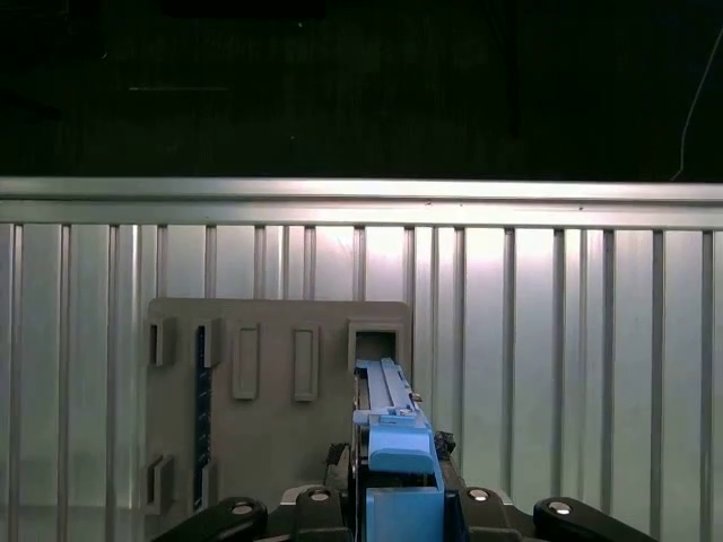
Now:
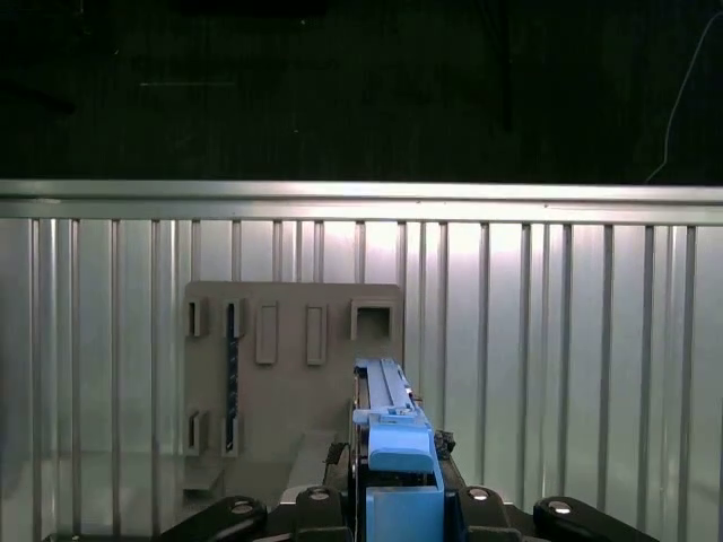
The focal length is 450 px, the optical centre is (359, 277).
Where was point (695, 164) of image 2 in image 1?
[713, 171]
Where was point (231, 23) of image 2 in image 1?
[225, 25]
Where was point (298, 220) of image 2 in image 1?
[285, 225]
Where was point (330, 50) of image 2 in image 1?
[328, 53]
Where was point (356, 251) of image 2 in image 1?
[355, 262]
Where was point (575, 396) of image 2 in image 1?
[620, 438]
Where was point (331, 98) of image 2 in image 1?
[329, 103]
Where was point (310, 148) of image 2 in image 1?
[307, 155]
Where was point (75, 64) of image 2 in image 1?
[61, 68]
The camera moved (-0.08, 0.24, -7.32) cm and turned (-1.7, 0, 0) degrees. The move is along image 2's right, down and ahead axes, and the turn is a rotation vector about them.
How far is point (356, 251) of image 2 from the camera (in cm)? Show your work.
In image 1: (355, 262)
Lens distortion: small
With the camera's turn undone = (355, 262) rotated by (1.7, 0, 0) degrees = (355, 249)
Disparity in y = 249 - 251 = -2 px, too small to triangulate
Estimated depth ≈ 42.9 cm
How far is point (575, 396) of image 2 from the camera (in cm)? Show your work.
In image 1: (620, 438)
Lens distortion: small
With the camera's turn undone = (620, 438) rotated by (1.7, 0, 0) degrees = (617, 423)
Disparity in x = 617 - 575 = 42 px
Pixels from centre = 617 - 359 = 258 px
Depth = (focal length × move right - pixels from centre × move ahead) / disparity = (450 × (-0.08) - 258 × (-7.32)) / 42 = (-36 - (-1888.56)) / 42 = 1852.56 / 42 = 44.1 cm
